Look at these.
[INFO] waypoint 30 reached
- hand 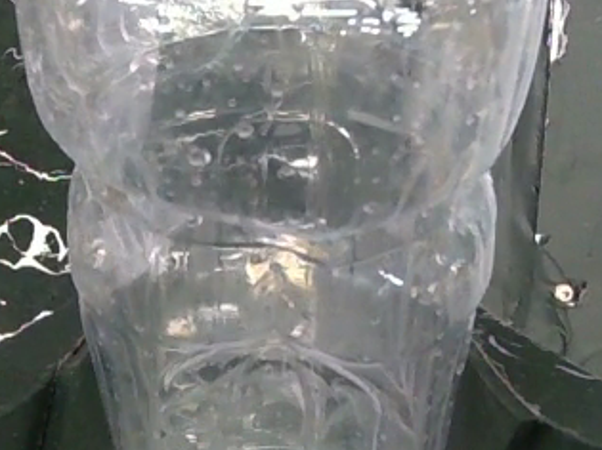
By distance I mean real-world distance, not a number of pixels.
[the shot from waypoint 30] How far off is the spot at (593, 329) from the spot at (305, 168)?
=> 32.3 centimetres
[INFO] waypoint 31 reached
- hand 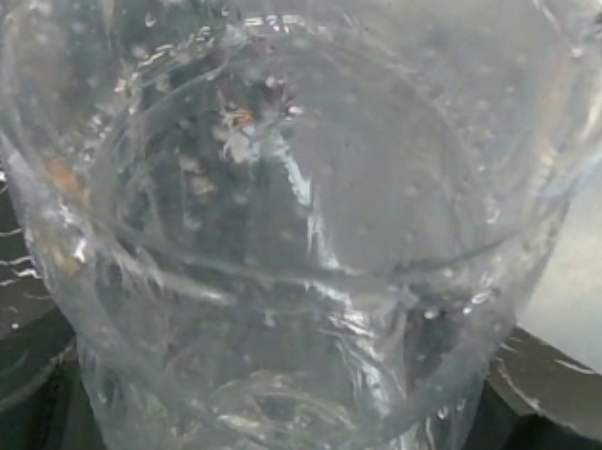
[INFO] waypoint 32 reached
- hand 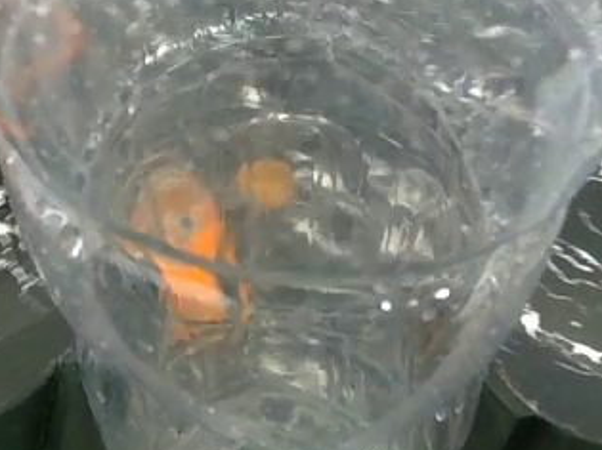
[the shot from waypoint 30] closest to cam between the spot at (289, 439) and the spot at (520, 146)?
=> The spot at (289, 439)
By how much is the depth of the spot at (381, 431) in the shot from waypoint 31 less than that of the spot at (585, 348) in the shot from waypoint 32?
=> 39.1 centimetres
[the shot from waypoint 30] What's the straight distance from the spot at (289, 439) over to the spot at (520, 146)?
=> 28.0 centimetres
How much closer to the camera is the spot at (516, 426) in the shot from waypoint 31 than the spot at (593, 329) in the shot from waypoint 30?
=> 28.2 centimetres
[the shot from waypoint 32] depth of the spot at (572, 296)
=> 50.9 centimetres
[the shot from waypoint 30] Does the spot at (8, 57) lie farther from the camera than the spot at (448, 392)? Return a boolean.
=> True
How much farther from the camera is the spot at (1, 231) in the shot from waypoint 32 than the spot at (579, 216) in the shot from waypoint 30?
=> 17.2 centimetres
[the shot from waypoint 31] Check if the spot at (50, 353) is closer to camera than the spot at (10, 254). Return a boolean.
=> True
